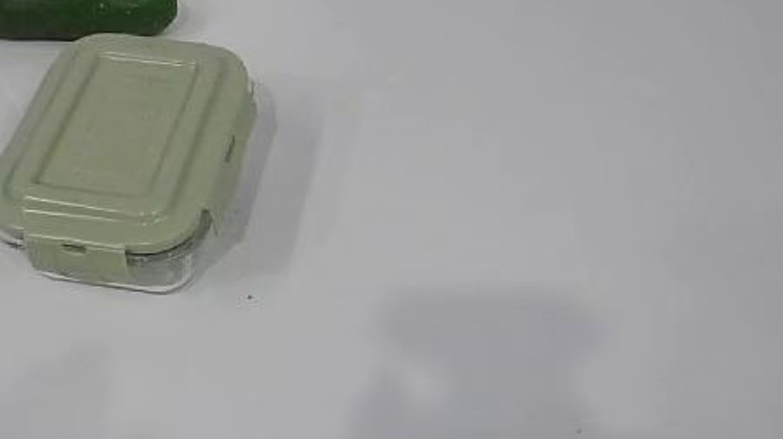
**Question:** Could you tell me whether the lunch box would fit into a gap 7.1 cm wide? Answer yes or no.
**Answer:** No

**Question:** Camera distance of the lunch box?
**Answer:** 40.0 cm

